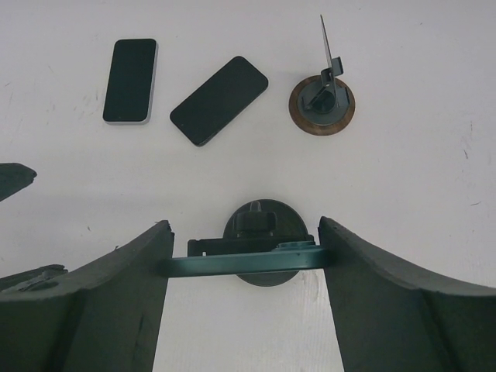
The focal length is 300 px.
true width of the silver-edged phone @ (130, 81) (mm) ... 74
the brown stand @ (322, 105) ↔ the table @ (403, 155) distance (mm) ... 131
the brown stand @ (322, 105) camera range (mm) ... 421
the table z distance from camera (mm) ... 413
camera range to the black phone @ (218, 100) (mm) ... 444
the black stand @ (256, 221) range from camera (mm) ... 206
